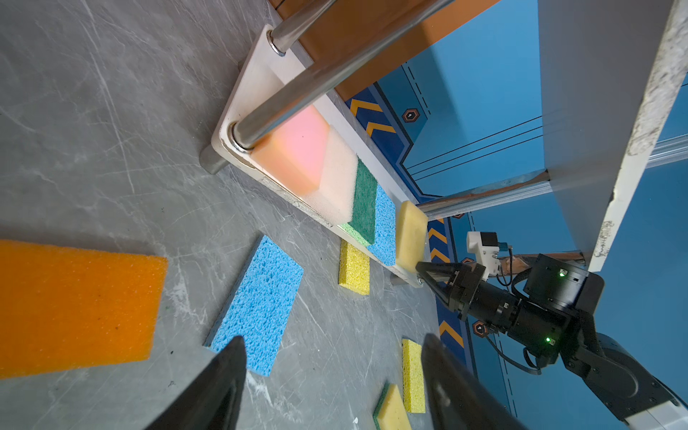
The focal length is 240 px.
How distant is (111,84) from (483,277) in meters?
0.526

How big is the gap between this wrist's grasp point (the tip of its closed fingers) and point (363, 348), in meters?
0.366

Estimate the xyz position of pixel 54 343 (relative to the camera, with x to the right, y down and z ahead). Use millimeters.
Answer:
(-166, 74, 142)

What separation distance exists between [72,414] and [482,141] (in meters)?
0.878

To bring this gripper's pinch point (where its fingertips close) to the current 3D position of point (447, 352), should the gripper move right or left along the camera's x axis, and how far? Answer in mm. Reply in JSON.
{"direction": "right", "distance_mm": 38}

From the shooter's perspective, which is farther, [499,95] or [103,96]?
[499,95]

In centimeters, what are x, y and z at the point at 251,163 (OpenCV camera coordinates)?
(-8.1, -4.3, 23.4)

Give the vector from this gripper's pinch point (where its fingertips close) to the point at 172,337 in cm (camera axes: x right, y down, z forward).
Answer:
(-13.7, 4.9, 11.0)

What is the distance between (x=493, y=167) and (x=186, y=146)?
86.5 centimetres

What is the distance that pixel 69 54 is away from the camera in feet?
0.639

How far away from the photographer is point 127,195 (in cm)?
20.4

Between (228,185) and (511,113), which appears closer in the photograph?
(228,185)

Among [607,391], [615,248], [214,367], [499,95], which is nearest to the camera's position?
[214,367]

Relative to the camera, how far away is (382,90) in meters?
0.605

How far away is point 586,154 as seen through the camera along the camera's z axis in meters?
0.257

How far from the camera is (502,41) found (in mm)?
498

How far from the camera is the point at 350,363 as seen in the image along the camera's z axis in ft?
1.244

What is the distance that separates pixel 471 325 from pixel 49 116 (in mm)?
962

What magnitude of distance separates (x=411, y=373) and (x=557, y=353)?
0.267 meters

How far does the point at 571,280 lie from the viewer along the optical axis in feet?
1.029

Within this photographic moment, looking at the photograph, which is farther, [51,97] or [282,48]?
[282,48]

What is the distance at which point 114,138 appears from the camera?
20.5 cm

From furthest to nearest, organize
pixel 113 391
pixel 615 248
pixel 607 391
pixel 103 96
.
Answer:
pixel 615 248 → pixel 607 391 → pixel 103 96 → pixel 113 391

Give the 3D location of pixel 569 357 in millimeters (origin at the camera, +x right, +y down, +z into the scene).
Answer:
(293, 171, 300)

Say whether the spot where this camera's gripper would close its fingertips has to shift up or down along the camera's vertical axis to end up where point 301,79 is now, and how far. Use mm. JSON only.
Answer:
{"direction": "up", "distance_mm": 140}

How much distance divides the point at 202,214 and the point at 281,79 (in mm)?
181

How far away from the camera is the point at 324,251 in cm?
39.0
